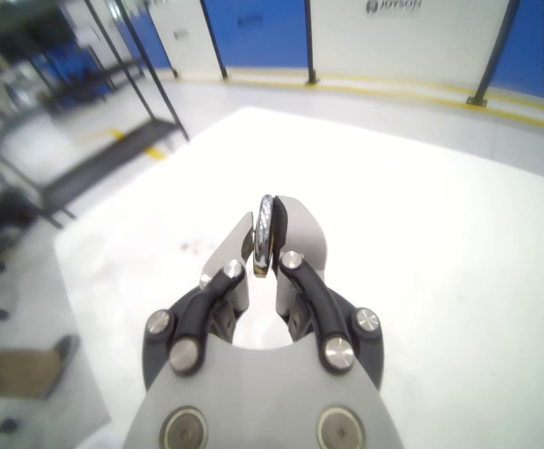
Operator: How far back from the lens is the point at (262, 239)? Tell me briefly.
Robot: That's 113 millimetres.
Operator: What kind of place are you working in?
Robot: An industrial or workshop-like indoor space
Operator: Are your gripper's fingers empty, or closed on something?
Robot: They are closed on a small, shiny metallic object.
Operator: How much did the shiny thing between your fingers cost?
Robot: I can't tell its price from the photo.
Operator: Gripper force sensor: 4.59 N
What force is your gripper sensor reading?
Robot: 4.59 N
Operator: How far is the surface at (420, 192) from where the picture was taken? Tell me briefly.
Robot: I'd estimate 300 millimetres.
